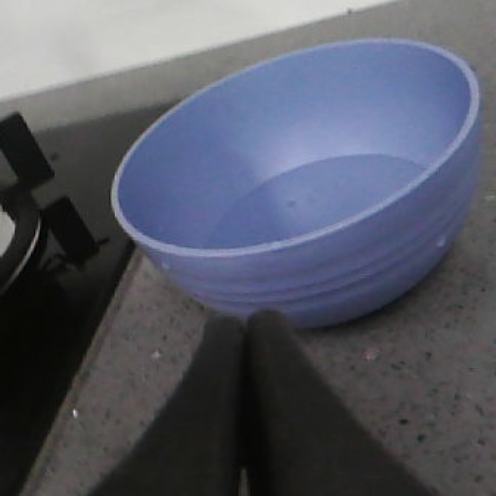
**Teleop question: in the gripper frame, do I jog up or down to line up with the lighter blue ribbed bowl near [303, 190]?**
down

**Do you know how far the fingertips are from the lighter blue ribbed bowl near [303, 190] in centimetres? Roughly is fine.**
23

